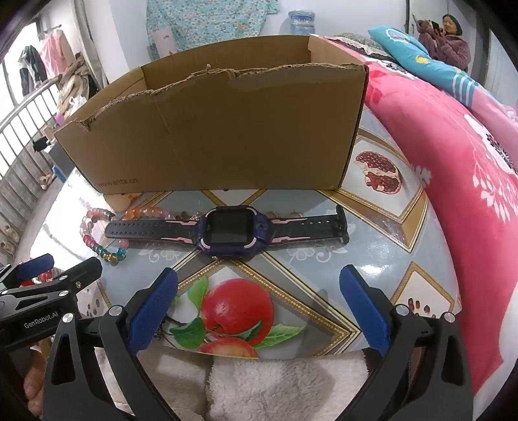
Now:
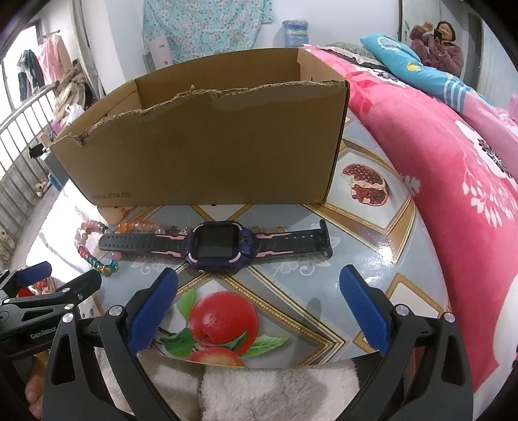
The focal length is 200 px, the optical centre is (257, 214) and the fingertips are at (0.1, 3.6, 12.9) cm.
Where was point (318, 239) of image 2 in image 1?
[334, 225]
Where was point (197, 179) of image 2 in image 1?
[210, 162]
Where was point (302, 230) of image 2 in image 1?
[318, 216]
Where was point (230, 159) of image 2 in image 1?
[246, 142]
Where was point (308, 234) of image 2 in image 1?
[324, 220]
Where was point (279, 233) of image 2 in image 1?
[295, 218]
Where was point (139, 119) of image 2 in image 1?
[150, 100]
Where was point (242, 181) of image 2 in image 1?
[257, 165]
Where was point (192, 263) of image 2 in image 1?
[205, 249]
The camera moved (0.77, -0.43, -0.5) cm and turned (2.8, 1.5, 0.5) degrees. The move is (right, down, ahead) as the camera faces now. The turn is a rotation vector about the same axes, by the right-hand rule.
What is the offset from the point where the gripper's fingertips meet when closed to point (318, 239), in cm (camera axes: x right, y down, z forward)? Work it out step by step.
Match in image 1: (334, 225)
Lens distortion: too large to triangulate
Depth ≈ 15.0 cm
Right of the camera ≈ 4.8 cm
Down from the camera ≈ 1.9 cm
From the fingertips = (right, down, depth) - fingertips = (4.8, 1.9, 15.0) - (0.1, 3.6, 12.9) = (4.7, -1.7, 2.1) cm
Would the fingertips close on that exact spot? no
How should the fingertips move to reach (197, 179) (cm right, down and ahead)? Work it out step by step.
Match in image 1: (210, 162)
Lens distortion: small
Without the rotation = (210, 162) rotated by (-2.8, -1.5, -0.5) degrees = (205, 172)
Disparity in x = 205 - 197 = 8 px, too small to triangulate
Depth ≈ 16.3 cm
Right of the camera ≈ -5.1 cm
Down from the camera ≈ -3.0 cm
From the fingertips = (right, down, depth) - fingertips = (-5.1, -3.0, 16.3) - (0.1, 3.6, 12.9) = (-5.2, -6.6, 3.4) cm
Would the fingertips close on that exact spot? no
